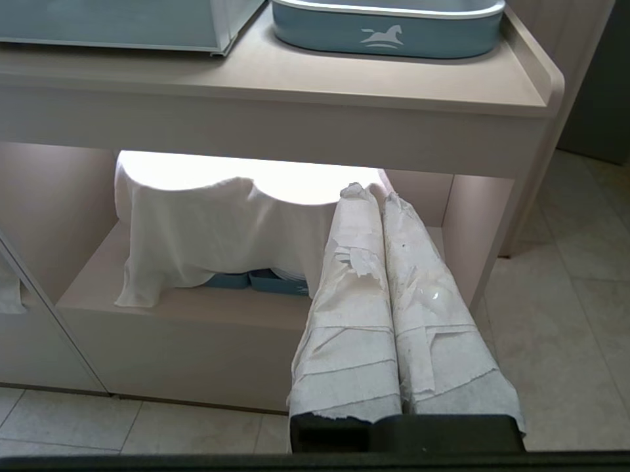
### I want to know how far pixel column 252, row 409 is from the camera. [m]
1.150 m

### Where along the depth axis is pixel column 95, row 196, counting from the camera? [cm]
101.3 cm

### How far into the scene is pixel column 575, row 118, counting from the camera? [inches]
73.7 in

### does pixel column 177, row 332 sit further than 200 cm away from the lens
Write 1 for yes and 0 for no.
0

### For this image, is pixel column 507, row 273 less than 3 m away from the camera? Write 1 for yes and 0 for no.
1

